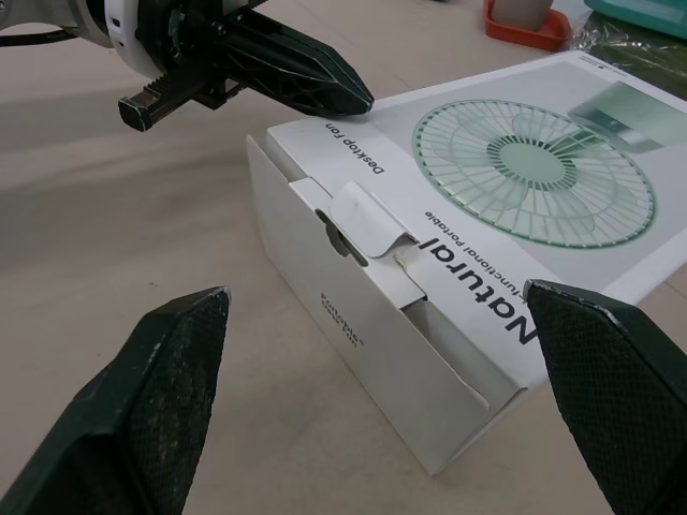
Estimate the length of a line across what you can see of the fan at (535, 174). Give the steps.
Actual size ≈ 10.7 cm
Opposite edges: (414, 134), (654, 214)
Size in pixels = √((654 - 414)² + (214 - 134)²) = 253 px
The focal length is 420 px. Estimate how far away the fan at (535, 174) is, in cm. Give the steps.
Depth = focal length · actual size / size in pixels = 420 · 10.7 / 253 = 17.8 cm
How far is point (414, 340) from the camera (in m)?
0.14
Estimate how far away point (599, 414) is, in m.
0.07
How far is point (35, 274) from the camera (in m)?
0.22
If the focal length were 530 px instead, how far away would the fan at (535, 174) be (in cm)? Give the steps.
Depth = focal length · actual size / size in pixels = 530 · 10.7 / 253 = 22.4 cm
